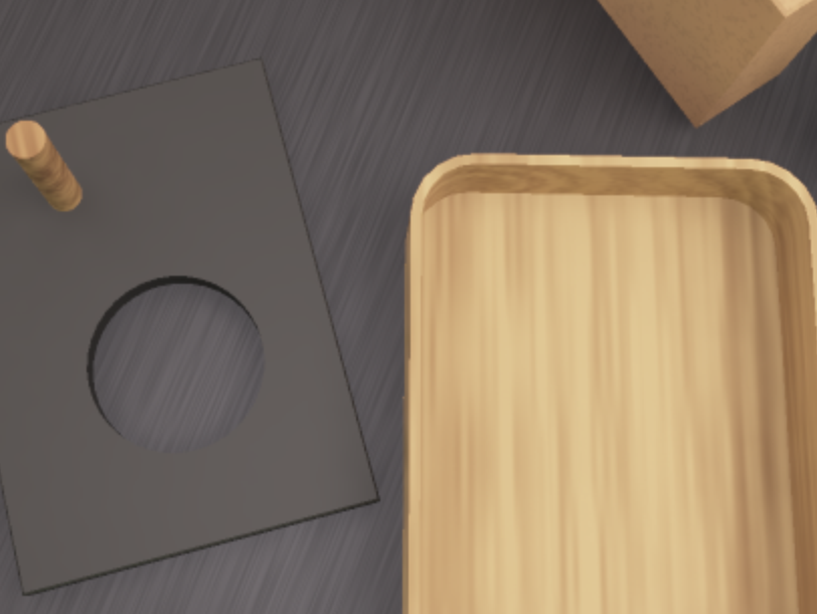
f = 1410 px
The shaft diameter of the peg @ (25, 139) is 0.8 centimetres.
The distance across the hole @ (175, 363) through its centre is 3.9 centimetres.
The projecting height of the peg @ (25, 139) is 4.2 centimetres.
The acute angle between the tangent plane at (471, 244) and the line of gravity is 90°.
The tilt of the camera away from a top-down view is 11°.
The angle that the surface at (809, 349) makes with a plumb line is 2°.
